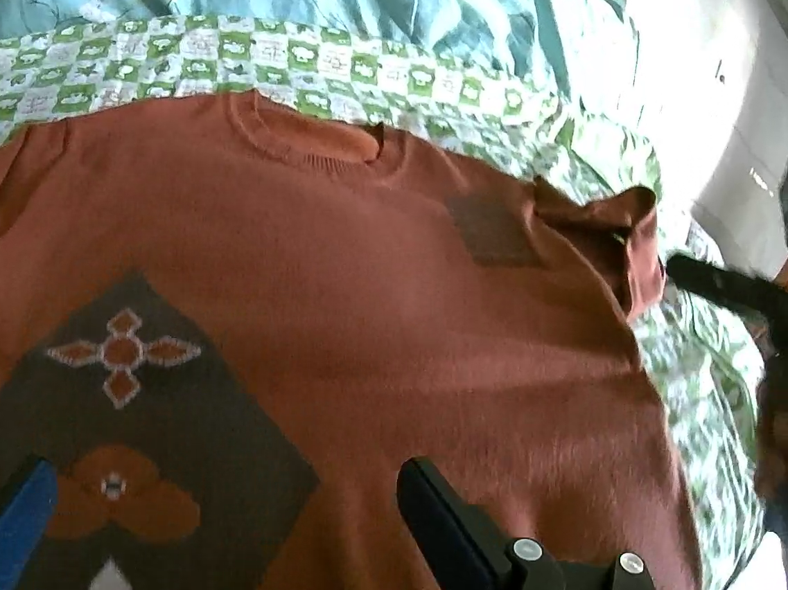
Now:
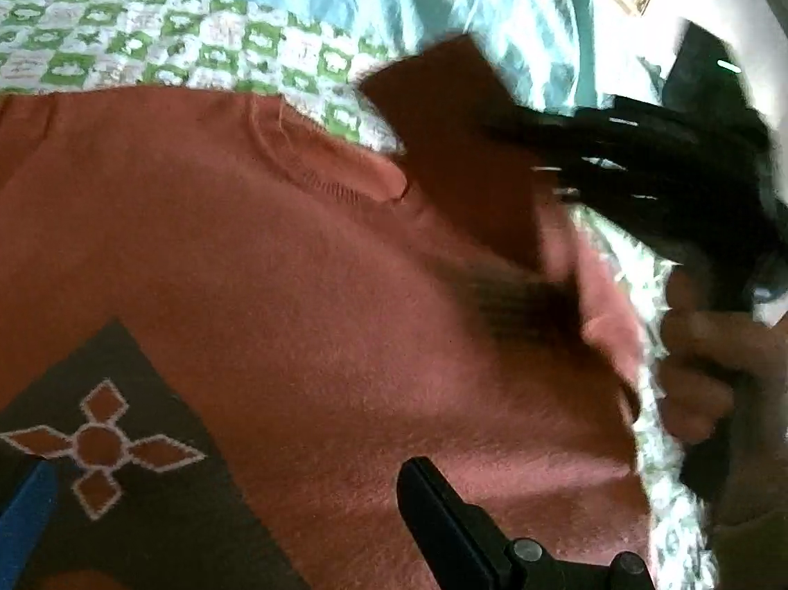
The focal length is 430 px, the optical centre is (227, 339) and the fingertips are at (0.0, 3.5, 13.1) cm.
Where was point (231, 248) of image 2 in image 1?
[223, 212]
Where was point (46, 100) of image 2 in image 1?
[60, 124]
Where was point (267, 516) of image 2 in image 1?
[265, 401]
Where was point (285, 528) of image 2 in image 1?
[281, 411]
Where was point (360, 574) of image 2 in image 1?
[353, 448]
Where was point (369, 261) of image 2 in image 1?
[349, 210]
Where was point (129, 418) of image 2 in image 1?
[144, 330]
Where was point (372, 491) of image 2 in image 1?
[360, 381]
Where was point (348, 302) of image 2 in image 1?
[332, 241]
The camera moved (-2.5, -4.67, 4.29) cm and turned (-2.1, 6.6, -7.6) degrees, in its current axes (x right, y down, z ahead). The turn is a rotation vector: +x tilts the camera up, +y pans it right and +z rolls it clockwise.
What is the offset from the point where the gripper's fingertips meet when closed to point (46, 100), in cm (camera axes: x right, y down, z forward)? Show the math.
In image 1: (60, 124)
Lens distortion: large, but it mostly cancels out here
With the camera's turn undone = (60, 124) rotated by (2.1, -6.6, 7.6) degrees = (30, 67)
Disparity in y = 67 - 100 = -33 px
Pixels from centre = 67 - 339 = -272 px
Depth = (focal length × move down - pixels from centre × move ahead) / disparity = (430 × (-4.67) - (-272) × 4.29) / (-33) = (-2008.1 - (-1166.88)) / (-33) = -841.22 / (-33) = 25.5 cm
Right of the camera ≈ -13.0 cm
Down from the camera ≈ -17.3 cm
From the fingertips = (right, down, depth) - fingertips = (-13.0, -17.3, 25.5) - (0.0, 3.5, 13.1) = (-13.0, -20.8, 12.4) cm
Between the fingers? no
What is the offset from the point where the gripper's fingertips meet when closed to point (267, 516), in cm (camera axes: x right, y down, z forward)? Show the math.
In image 1: (265, 401)
Lens distortion: too large to triangulate
Depth by eye ≈ 15.1 cm
Right of the camera ≈ 1.5 cm
Down from the camera ≈ 6.6 cm
From the fingertips = (right, down, depth) - fingertips = (1.5, 6.6, 15.1) - (0.0, 3.5, 13.1) = (1.5, 3.1, 2.0) cm
Between the fingers? no
